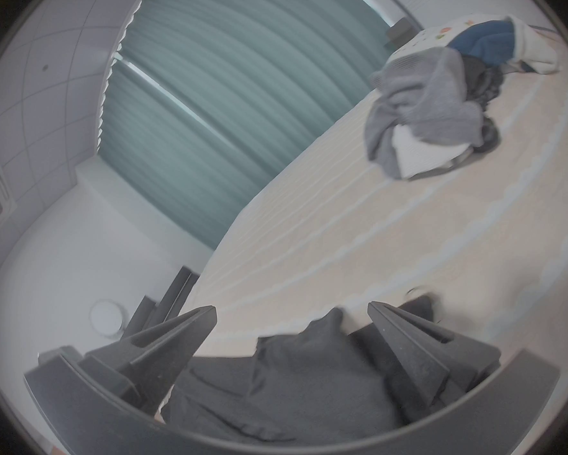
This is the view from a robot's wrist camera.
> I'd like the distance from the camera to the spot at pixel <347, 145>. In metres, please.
Roughly 0.473 m.
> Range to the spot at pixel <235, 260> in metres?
Approximately 0.623 m.
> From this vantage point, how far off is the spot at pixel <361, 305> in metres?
The depth is 0.153 m.
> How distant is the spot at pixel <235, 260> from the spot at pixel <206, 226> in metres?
Close to 1.769 m.
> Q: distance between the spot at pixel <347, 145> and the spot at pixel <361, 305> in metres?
My estimate is 0.483 m.
